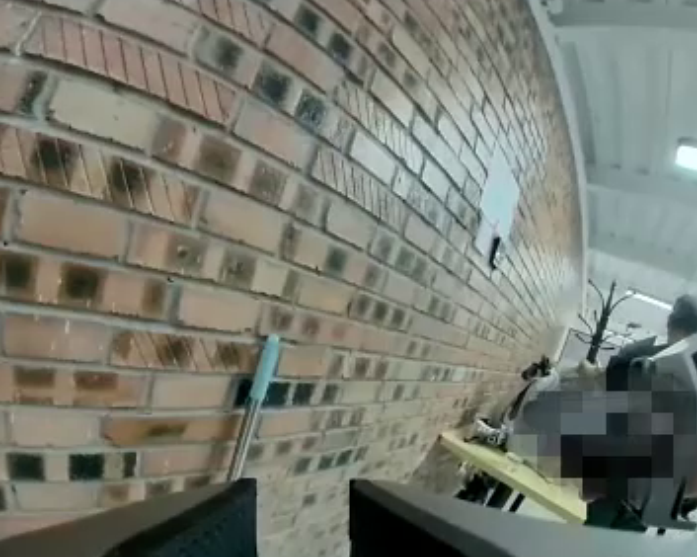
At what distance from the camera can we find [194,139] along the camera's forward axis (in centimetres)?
30.5

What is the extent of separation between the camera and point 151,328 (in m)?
0.30

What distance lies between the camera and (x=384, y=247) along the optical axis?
0.57 metres

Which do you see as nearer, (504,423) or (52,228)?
(52,228)

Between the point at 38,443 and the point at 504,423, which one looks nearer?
the point at 38,443

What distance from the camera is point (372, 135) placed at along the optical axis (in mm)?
495

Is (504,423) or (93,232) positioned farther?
(504,423)

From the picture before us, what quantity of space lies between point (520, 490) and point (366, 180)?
1096 mm

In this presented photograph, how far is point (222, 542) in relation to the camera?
56mm

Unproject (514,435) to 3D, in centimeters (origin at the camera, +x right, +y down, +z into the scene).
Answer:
(69.3, 59.5, 104.0)

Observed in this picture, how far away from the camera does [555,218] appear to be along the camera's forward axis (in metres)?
1.60

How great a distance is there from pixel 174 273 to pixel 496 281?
1.04 m

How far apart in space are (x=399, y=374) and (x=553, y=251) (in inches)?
62.36

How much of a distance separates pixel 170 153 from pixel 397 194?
1.299 feet

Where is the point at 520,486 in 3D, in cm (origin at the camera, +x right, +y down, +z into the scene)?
(63.2, 68.3, 82.7)

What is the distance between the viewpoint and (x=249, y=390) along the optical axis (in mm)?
414

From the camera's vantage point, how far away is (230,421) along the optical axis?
39.8 centimetres

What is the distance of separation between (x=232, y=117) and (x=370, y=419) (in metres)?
0.67

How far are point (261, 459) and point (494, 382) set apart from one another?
136.6 cm

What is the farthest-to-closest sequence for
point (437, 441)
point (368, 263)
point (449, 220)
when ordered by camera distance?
point (437, 441), point (449, 220), point (368, 263)

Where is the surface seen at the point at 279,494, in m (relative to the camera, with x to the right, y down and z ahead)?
(-0.135, 0.453, 0.508)

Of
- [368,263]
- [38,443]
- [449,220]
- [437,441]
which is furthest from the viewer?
[437,441]

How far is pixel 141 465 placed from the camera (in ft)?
0.98
